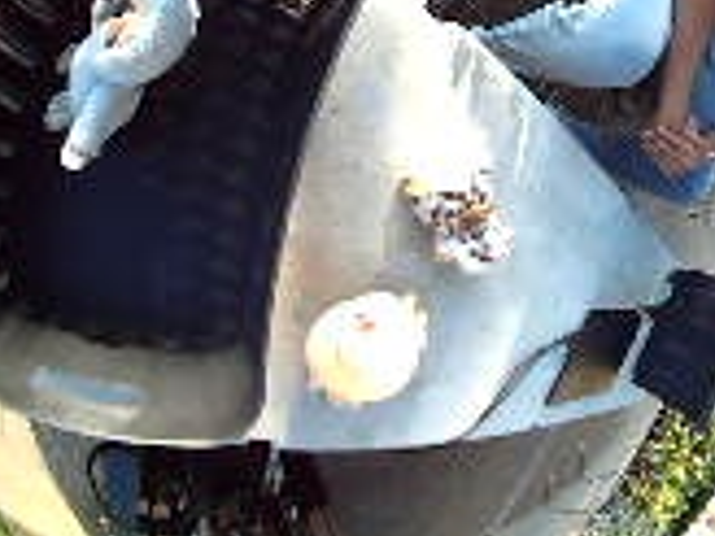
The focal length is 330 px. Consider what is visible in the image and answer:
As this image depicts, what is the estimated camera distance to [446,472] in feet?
4.804

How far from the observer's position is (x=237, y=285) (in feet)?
1.116

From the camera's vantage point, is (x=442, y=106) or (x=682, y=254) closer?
(x=442, y=106)

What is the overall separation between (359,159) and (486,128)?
0.181 m

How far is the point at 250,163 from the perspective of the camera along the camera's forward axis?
1.020 feet

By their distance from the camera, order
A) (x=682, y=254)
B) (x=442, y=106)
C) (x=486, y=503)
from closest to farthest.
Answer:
(x=442, y=106)
(x=486, y=503)
(x=682, y=254)

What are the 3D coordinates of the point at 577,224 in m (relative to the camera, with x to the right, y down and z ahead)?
(0.398, -0.073, 0.507)

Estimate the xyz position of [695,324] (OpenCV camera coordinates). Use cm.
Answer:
(99.6, 22.5, 65.1)

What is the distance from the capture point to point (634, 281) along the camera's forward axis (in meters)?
0.665

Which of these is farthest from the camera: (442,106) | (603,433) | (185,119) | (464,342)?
(603,433)

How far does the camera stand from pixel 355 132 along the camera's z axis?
0.337 metres

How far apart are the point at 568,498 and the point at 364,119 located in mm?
3726

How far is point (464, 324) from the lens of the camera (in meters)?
0.476

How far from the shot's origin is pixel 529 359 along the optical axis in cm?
57.0

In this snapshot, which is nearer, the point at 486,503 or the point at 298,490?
the point at 298,490

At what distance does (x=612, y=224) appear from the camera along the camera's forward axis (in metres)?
0.555

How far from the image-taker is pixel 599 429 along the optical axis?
213.2cm

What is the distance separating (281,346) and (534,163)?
430mm

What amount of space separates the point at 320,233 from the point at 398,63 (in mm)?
206

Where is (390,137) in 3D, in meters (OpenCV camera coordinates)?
(0.030, -0.143, 0.350)

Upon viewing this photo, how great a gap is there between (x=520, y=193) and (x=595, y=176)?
216 mm

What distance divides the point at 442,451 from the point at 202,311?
141.2 centimetres

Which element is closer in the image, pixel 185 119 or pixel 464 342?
pixel 185 119
